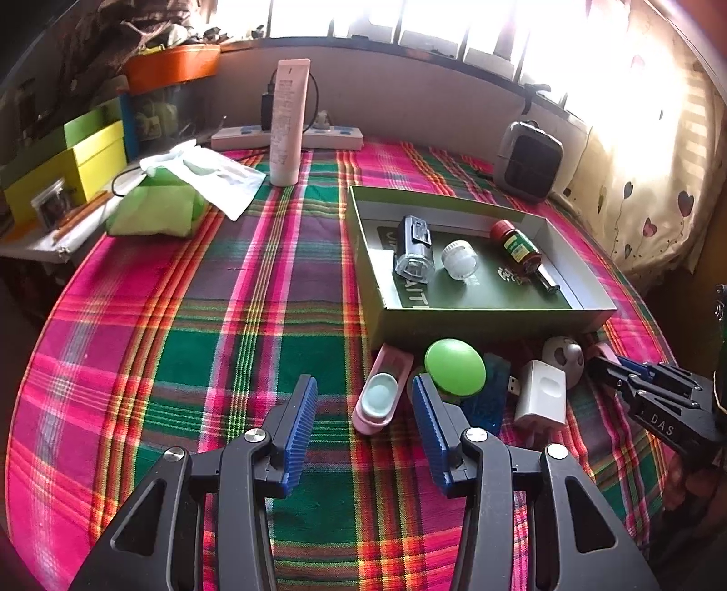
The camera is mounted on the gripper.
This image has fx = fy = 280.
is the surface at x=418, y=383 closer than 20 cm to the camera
yep
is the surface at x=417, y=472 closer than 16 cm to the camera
yep
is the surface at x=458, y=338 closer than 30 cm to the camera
yep
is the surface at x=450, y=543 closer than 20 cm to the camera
yep
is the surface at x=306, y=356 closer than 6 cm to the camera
nope
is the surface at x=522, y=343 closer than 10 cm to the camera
nope
